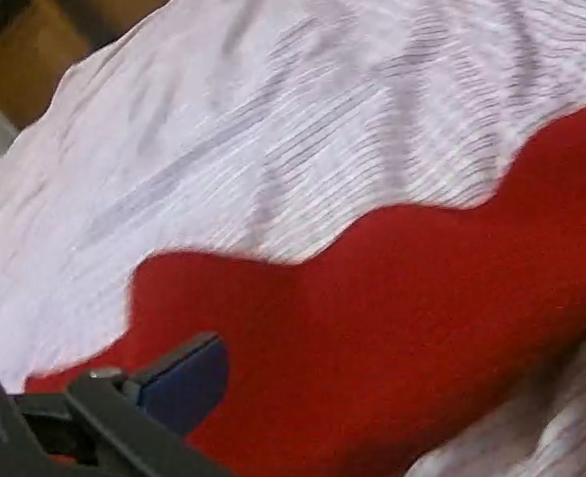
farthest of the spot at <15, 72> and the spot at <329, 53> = spot at <15, 72>
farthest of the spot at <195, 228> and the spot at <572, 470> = spot at <195, 228>
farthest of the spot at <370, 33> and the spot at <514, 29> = spot at <370, 33>
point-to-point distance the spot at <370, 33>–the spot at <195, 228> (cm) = 19.2
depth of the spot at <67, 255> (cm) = 52.3
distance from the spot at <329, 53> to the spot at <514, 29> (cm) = 17.4
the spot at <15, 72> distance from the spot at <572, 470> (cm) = 373.9
